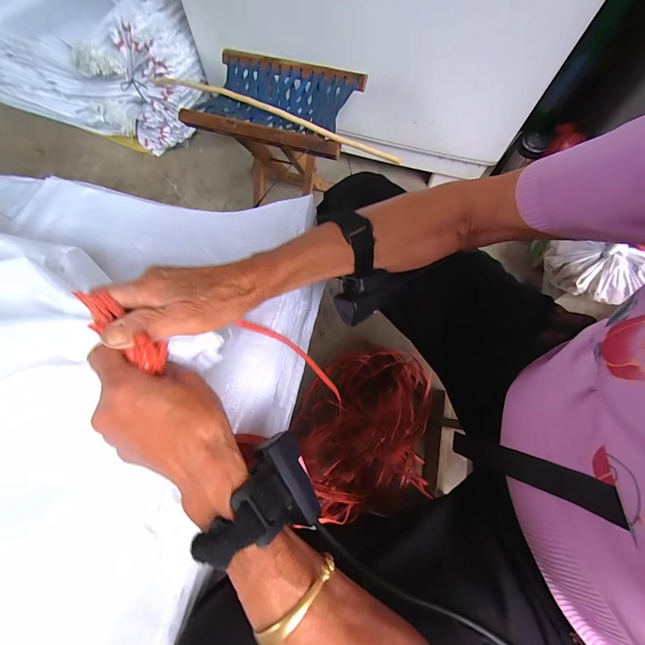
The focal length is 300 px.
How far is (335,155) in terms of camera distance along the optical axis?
0.532m

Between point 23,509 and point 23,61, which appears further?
point 23,61

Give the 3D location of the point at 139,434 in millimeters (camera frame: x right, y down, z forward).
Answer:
(-117, 72, 190)

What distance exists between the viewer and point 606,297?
620 millimetres

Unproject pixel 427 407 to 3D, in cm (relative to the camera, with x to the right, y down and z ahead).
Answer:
(22.8, 18.5, 64.2)

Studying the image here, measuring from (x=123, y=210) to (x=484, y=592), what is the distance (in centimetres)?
63.8

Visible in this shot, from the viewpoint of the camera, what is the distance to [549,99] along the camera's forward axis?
0.807 meters

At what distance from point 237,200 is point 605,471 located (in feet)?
2.963

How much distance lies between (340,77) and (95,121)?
0.824m

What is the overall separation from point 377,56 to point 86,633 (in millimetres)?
819

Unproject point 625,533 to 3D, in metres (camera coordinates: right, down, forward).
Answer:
(0.221, 0.154, 0.216)

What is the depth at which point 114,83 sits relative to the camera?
0.796 m

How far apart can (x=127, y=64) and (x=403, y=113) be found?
0.702 m

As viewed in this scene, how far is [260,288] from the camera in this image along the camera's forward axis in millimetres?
248

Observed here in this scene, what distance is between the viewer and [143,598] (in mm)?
245

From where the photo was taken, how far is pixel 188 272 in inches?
9.38

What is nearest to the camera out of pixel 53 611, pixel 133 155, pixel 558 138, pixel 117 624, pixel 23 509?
pixel 117 624

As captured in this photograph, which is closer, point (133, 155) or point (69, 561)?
point (69, 561)

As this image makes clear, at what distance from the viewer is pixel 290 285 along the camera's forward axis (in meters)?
0.267

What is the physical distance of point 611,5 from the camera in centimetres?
65.2

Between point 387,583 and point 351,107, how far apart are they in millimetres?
805

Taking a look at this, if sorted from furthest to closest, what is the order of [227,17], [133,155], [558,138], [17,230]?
[133,155], [558,138], [227,17], [17,230]

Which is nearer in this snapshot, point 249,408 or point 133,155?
point 249,408
